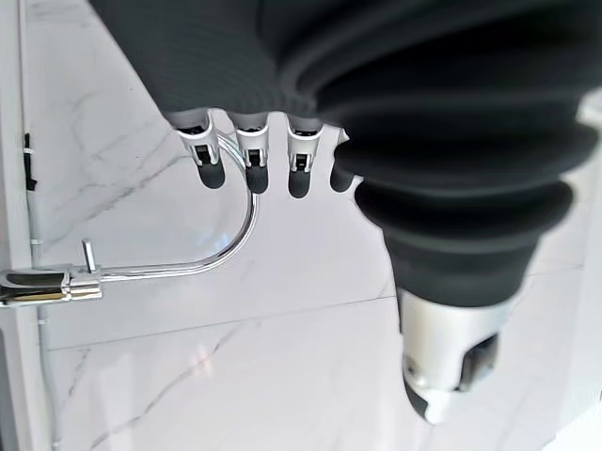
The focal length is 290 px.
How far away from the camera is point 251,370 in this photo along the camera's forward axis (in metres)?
0.596

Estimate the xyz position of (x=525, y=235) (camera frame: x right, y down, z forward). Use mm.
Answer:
(38, -1, 50)

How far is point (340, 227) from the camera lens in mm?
646

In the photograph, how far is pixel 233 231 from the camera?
544 millimetres

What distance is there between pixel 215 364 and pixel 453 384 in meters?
0.566

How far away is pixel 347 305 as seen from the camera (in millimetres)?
682

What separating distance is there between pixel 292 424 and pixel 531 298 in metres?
0.948

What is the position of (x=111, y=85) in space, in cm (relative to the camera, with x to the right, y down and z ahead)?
(-28.7, -23.7, 43.5)

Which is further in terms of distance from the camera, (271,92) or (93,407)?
(93,407)

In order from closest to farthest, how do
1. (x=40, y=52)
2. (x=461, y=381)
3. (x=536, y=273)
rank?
(x=461, y=381)
(x=40, y=52)
(x=536, y=273)

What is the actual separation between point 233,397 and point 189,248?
12.40 inches

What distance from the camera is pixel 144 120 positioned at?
45.9 cm

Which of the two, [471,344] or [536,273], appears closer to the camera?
[471,344]

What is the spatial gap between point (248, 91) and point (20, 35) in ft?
1.794

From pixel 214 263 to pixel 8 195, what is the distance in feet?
0.842

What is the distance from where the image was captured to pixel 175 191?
491 mm

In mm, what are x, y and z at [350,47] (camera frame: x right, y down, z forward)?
(8, -32, 47)

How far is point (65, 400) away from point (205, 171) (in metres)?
0.520

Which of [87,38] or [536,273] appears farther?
[536,273]

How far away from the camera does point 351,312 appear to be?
2.266 ft

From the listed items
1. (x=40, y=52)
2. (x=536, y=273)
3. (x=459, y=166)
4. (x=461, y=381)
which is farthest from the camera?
(x=536, y=273)

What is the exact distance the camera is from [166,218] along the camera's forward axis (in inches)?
19.30

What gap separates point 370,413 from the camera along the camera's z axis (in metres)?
0.762
